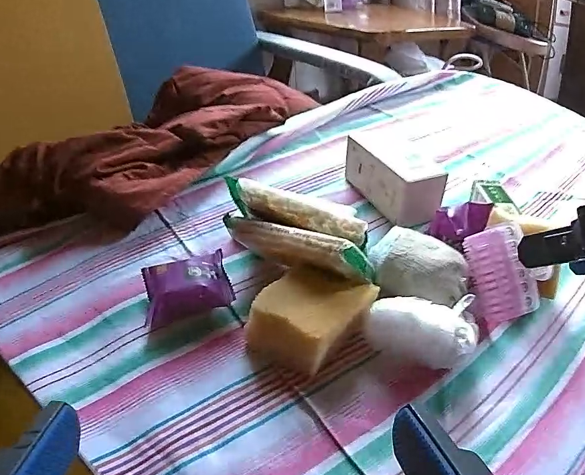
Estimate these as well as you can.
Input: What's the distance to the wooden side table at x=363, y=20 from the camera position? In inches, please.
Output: 42.1 inches
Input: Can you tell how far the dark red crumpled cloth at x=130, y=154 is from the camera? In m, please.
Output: 0.380 meters
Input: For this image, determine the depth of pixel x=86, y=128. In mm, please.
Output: 816 millimeters
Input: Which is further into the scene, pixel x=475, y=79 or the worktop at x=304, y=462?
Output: pixel x=475, y=79
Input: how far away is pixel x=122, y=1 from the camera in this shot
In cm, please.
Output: 76.4 centimeters
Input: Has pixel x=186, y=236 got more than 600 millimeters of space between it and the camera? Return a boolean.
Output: false
